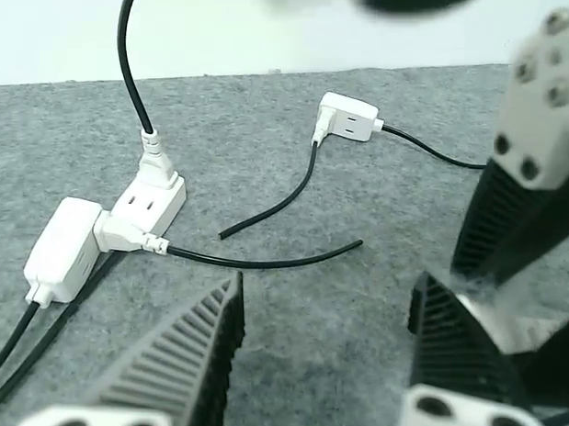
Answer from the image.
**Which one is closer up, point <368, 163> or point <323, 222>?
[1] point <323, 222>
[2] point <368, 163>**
[1]

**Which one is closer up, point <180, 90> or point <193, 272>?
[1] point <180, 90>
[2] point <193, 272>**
[2]

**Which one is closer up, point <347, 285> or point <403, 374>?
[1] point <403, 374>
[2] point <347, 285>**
[1]

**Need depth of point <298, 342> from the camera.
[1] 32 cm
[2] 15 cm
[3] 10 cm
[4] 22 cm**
[4]

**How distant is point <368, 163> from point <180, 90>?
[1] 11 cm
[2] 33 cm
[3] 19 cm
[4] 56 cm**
[3]

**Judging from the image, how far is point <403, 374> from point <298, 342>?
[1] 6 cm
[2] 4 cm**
[1]

